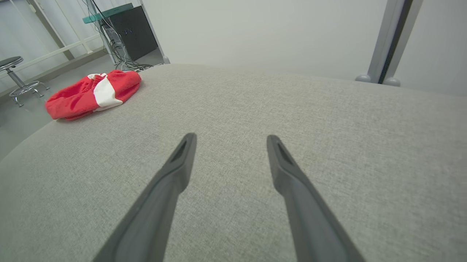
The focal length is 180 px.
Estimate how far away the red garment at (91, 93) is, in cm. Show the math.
Real span ~ 21.0 cm
Edges: (46, 109), (140, 77)
Apparent span = sqrt((140 - 46)**2 + (109 - 77)**2) = 99 px
Depth = focal length * real span / apparent span = 180 * 21.0 / 99 = 38.2 cm
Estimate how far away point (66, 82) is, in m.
1.985
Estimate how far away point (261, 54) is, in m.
0.660
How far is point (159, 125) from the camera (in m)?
0.270
